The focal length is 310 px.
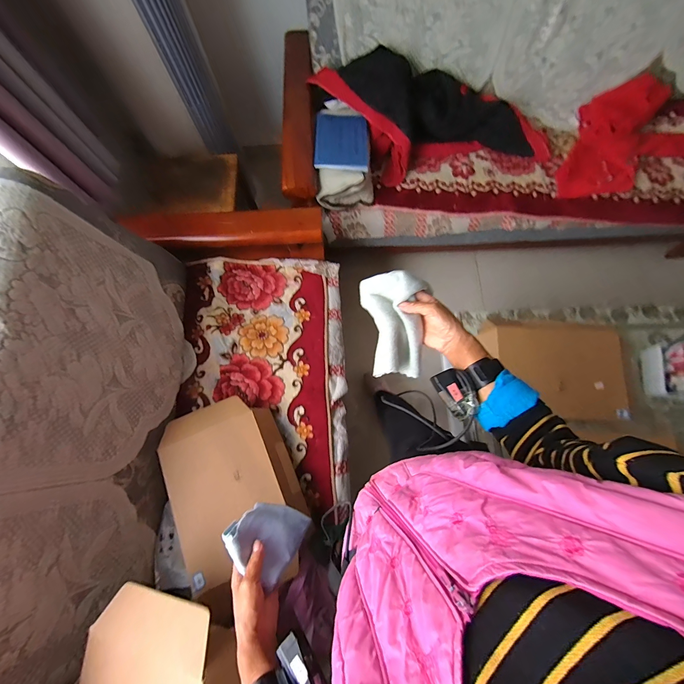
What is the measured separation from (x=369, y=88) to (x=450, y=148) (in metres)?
0.375

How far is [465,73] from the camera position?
1151 mm

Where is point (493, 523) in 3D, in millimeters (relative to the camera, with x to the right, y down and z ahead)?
(108, 129, 224)

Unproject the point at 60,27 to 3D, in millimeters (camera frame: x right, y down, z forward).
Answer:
(-716, -800, 799)

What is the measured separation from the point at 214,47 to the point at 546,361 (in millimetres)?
1739

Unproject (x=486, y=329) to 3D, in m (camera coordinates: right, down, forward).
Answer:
(0.457, -0.040, 0.995)

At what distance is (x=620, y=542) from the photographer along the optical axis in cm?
17.5

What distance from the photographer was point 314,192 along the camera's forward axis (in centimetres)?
104.2

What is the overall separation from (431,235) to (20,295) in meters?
1.194

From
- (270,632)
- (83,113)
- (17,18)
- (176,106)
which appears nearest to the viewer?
(270,632)

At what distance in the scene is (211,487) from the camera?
79.0 centimetres

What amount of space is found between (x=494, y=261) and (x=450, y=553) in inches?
57.27

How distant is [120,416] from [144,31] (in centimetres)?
105.3

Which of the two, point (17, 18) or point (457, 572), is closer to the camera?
point (457, 572)

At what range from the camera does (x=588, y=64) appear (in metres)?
1.169

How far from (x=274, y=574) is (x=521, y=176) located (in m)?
1.419

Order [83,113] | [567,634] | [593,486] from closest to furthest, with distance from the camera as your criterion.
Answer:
[567,634] → [593,486] → [83,113]

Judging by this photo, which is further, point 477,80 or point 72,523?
point 477,80

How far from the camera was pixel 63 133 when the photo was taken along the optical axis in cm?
80.3

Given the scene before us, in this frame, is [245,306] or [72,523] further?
[245,306]

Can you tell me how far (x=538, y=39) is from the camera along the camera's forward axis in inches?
42.74

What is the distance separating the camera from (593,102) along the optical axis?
1242 mm

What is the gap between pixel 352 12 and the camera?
100.6 centimetres
